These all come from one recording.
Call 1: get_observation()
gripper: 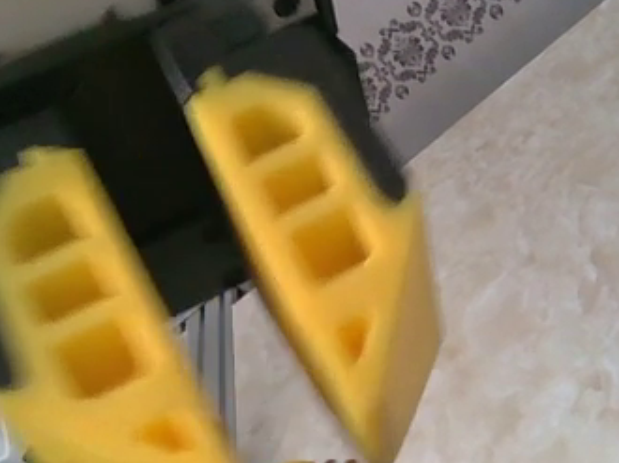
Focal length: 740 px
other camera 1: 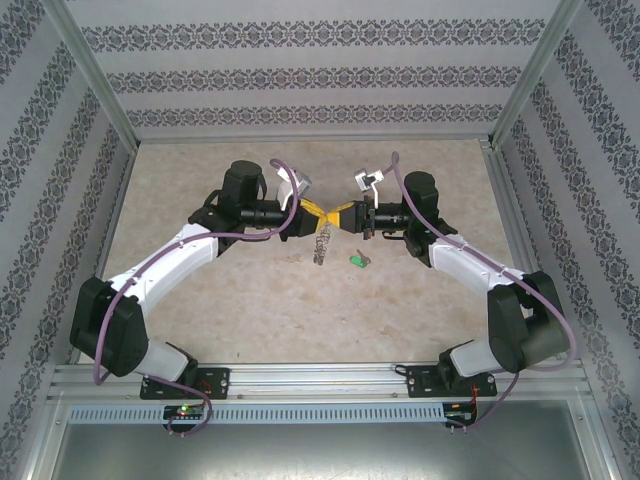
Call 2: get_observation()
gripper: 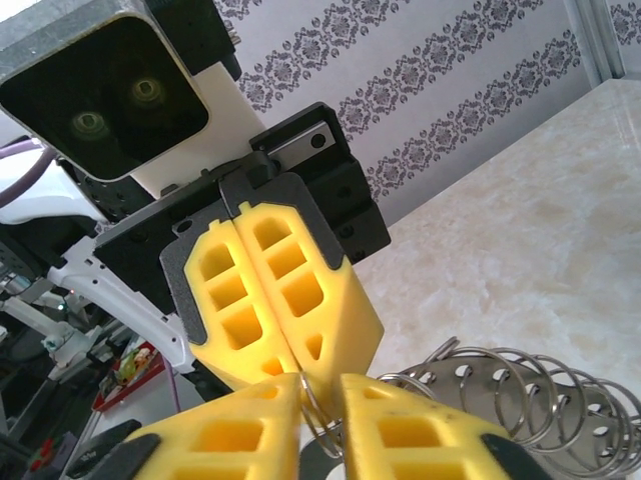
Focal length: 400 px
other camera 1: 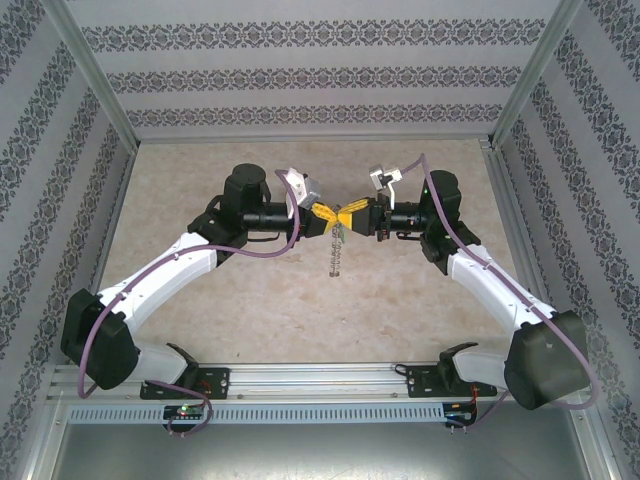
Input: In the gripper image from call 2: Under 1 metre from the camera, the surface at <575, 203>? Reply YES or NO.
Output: YES.
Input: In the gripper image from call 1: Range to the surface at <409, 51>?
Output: Approx. 0.729 metres.
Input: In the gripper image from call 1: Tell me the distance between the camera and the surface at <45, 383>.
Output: Approx. 0.101 metres.
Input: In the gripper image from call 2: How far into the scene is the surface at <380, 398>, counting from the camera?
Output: Approx. 0.076 metres.
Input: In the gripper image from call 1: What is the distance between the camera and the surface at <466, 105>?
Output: Approx. 0.760 metres.
